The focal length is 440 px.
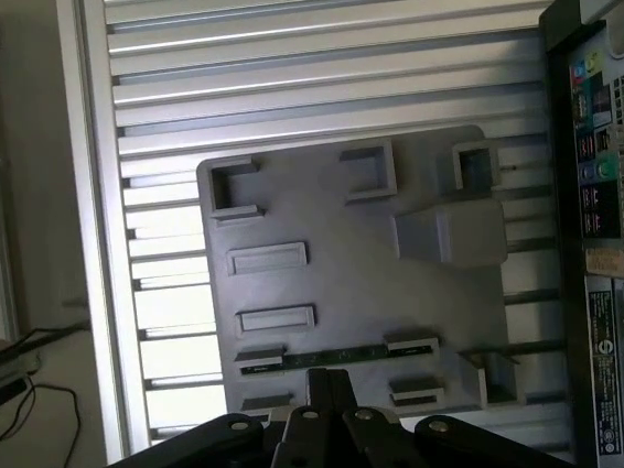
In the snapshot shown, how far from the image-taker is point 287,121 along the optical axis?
13.23 inches

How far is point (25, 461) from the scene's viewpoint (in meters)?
1.217

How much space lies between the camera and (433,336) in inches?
12.82

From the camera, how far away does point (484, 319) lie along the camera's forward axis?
0.329 m

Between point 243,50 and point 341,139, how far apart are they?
0.339ft

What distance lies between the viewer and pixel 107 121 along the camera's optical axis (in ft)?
1.101

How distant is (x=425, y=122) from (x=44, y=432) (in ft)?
4.622

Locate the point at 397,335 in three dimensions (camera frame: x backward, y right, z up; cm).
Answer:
(-32.4, 6.4, -7.6)

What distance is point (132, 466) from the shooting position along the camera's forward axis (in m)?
0.081

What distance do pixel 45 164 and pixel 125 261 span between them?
1048mm

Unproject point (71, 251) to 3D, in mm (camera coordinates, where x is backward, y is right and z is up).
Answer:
(-1167, -666, -49)

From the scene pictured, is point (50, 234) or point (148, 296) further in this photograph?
point (50, 234)

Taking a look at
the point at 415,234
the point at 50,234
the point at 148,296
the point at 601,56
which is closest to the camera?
the point at 415,234

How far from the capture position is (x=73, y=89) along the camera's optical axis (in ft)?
1.092

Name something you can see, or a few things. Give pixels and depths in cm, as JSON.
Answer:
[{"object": "slatted tabletop", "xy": [273, 68], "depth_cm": 33.8}, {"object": "gray fixture plate", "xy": [351, 256], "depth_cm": 32.5}]

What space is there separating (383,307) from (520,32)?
0.232 m

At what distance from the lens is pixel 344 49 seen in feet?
1.108

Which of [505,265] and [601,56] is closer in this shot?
[601,56]
